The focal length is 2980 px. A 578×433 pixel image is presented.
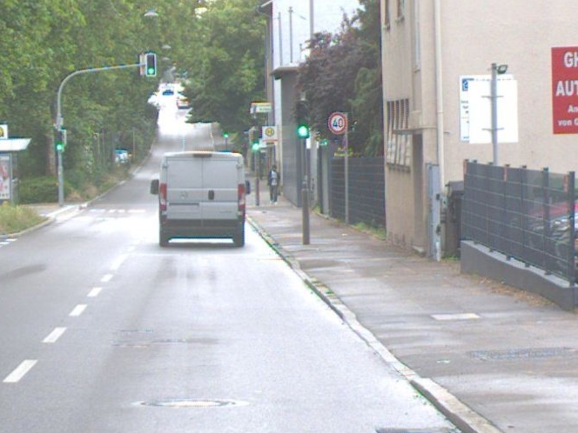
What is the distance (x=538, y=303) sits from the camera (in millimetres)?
35393

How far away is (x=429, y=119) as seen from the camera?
203ft

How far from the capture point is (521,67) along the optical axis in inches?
1901

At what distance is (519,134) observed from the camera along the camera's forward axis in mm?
48325

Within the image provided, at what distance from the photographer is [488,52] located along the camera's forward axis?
55.6 m

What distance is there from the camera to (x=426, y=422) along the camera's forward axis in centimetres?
1988

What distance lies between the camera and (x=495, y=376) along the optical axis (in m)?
24.0

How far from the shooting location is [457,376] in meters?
24.4

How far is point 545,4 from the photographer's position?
5552cm
